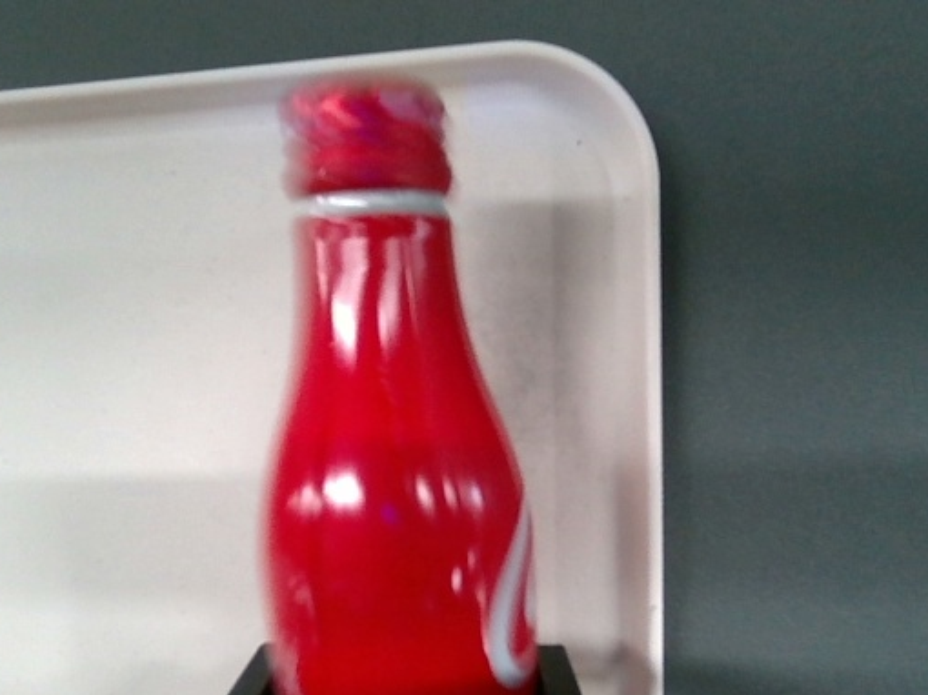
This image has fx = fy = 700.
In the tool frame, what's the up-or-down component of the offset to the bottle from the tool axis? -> 4.3 centimeters up
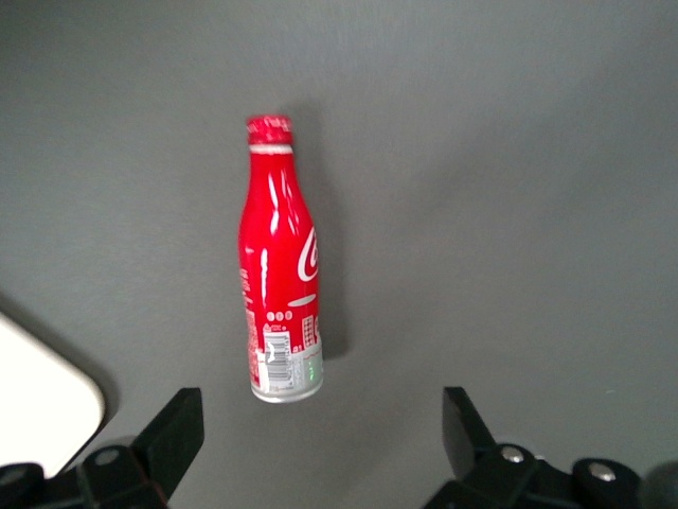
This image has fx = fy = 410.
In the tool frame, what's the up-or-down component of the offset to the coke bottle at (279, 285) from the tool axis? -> 2.3 centimeters up
